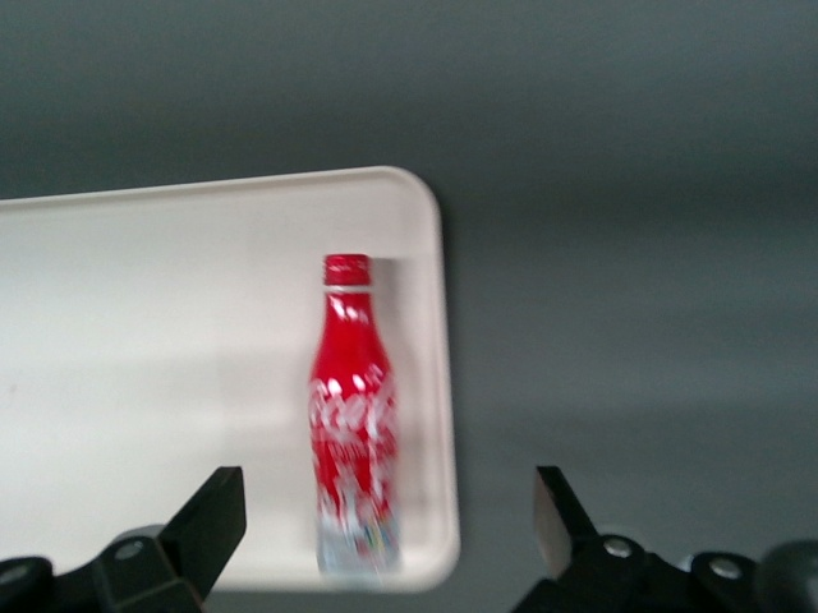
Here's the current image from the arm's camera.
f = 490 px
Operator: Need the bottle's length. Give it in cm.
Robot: It's 19.2 cm long.
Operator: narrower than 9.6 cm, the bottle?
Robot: yes
